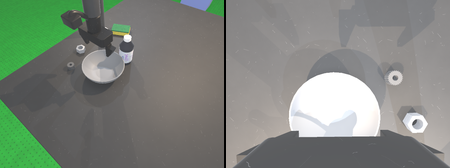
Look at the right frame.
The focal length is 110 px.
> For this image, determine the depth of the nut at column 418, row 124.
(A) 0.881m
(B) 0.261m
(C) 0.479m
B
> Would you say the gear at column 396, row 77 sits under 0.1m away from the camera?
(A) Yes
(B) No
B
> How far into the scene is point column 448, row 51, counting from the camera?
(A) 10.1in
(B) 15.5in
A
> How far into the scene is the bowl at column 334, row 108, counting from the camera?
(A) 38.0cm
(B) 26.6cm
B
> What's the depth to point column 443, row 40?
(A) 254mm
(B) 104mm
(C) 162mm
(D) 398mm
A
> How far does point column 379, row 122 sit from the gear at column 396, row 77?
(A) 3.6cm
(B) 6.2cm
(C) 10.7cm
C
